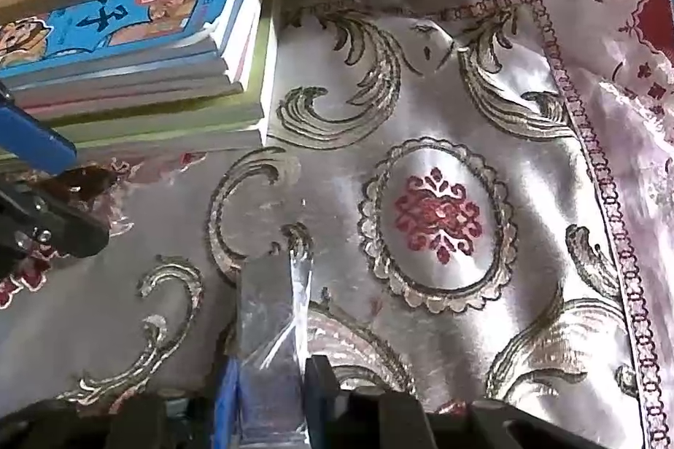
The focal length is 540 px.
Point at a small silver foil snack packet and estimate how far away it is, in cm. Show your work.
Pixel: (273, 324)
Opposite edges: (235, 334), (306, 337)
Size in the image = √((306 - 235)² + (337 - 334)²) = 71 px
Physical size ≈ 2.0 cm
Depth = focal length × physical size / size in the image = 540 × 2.0 / 71 = 15.2 cm
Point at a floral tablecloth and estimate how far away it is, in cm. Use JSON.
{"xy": [444, 208], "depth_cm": 21.0}
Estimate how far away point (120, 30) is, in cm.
24.0
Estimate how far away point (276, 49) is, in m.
0.289
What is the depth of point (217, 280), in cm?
21.3
